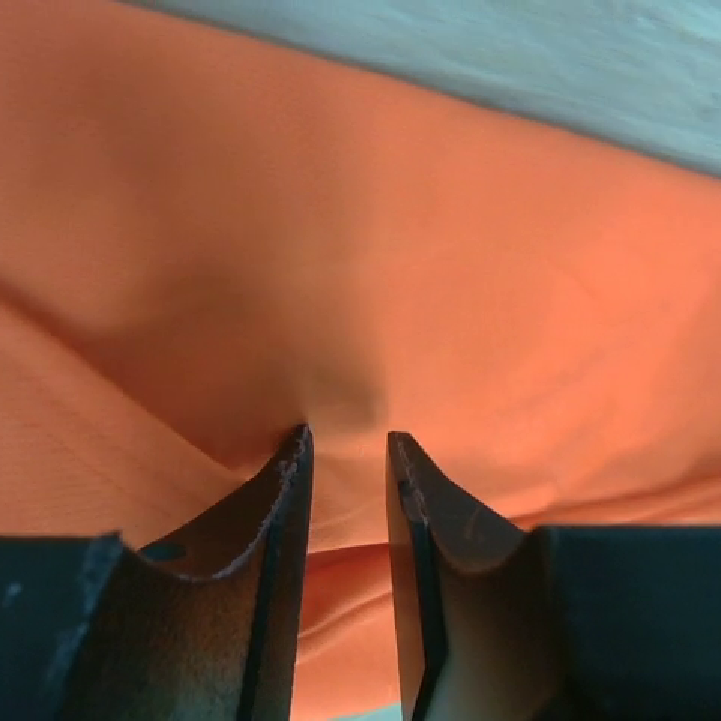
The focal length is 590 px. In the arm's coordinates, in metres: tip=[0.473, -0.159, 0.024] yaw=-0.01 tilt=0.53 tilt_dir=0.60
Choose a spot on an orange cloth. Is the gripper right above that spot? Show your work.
Orange cloth: at (174, 239)
Going straight down, the gripper lands at: (349, 432)
Offset right in the image ≈ -0.034 m
Offset up in the image ≈ 0.056 m
Image right, in the arm's axes = (cos(yaw), sin(yaw)) = (cos(-0.01), sin(-0.01)) = (1.000, -0.010)
Image up, in the arm's axes = (-sin(yaw), cos(yaw)) = (0.010, 1.000)
Move = offset right × image right + offset up × image up = -0.034 × (1.000, -0.010) + 0.056 × (0.010, 1.000) = (-0.033, 0.056) m
New position = tip + move = (0.473, -0.159) + (-0.033, 0.056) = (0.440, -0.103) m
Distance to move = √((-0.033)² + 0.056²) = 0.065 m
Lined up (within 0.02 m)? 0.065 ≥ 0.02, so no
